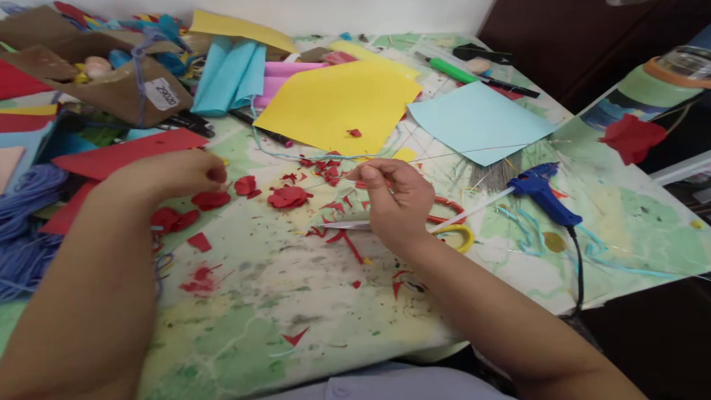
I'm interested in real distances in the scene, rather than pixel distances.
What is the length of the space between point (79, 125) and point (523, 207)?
0.710 metres

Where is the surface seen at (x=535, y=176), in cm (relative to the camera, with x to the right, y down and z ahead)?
(27.1, -4.8, 38.1)

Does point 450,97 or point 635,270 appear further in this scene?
point 450,97

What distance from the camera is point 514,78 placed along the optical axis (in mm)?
550

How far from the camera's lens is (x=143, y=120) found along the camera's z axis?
40.2 centimetres

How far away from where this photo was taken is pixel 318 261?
34.1 centimetres

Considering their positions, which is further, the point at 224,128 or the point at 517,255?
the point at 224,128

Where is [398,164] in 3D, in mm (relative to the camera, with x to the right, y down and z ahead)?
(38, -41, 225)

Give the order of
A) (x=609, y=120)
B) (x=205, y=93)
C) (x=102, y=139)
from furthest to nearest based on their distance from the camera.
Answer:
(x=205, y=93)
(x=102, y=139)
(x=609, y=120)

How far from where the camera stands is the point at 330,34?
24.28 inches

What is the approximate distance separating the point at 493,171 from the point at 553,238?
144 mm

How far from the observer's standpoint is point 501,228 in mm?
369

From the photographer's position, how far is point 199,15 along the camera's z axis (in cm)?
50.8

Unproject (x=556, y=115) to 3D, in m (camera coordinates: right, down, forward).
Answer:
(0.412, -0.229, 0.489)

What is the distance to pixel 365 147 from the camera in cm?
43.0

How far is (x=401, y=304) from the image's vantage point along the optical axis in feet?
1.052

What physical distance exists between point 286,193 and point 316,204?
0.047 m

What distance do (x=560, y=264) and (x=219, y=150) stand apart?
533 mm

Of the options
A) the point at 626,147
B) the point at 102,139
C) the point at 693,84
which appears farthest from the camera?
the point at 102,139

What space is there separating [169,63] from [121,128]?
17.2 cm

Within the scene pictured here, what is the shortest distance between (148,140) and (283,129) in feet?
0.649

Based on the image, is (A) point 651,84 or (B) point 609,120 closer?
(A) point 651,84

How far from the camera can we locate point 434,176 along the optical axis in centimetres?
40.9
